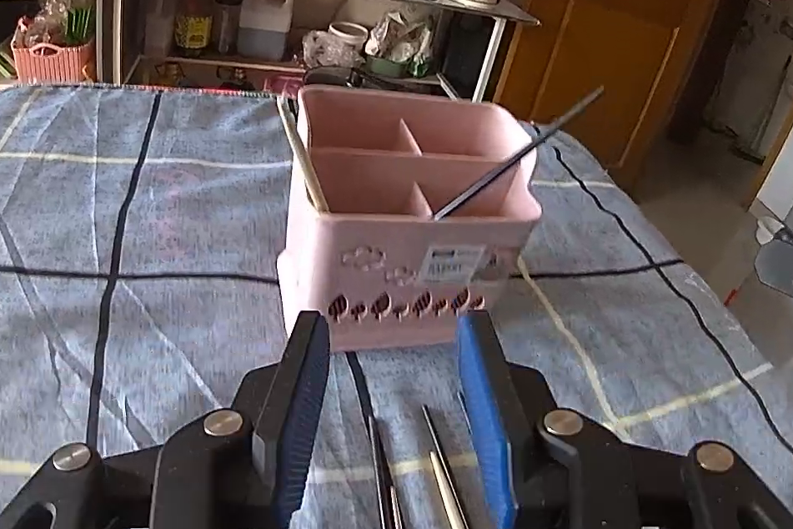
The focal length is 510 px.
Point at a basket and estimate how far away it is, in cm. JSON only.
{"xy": [44, 62], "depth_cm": 103.6}
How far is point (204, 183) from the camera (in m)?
0.438
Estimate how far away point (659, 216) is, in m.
2.161
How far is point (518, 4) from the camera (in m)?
1.457
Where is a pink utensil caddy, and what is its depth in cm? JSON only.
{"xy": [392, 277], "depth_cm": 30.5}
